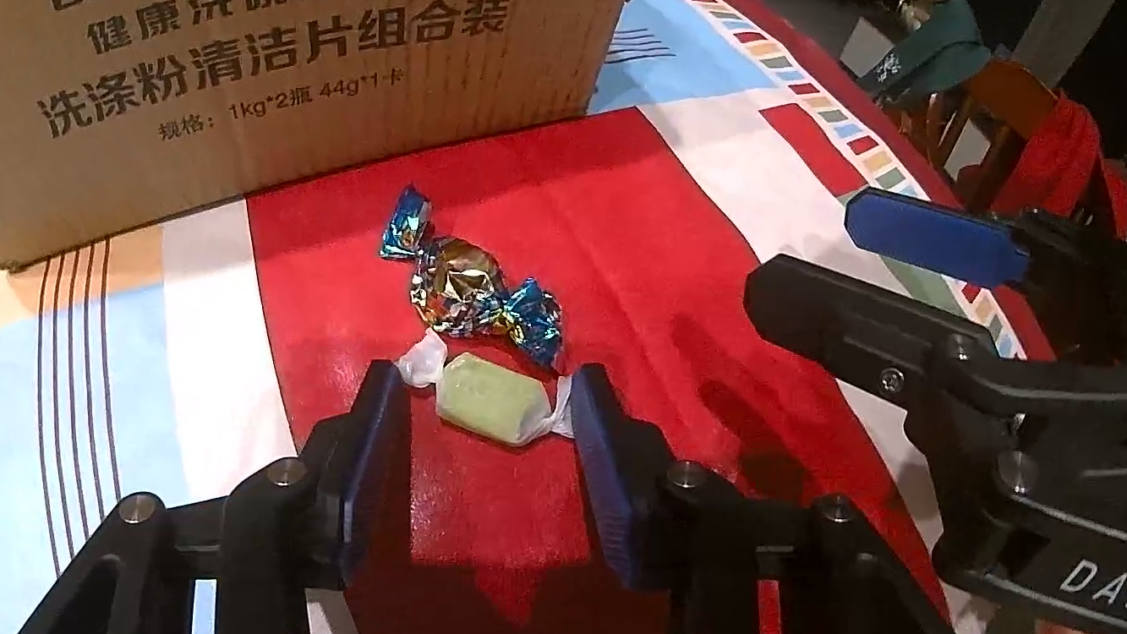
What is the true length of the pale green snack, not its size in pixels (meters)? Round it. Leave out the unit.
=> 0.03
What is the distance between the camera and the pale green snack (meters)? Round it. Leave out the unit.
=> 0.12
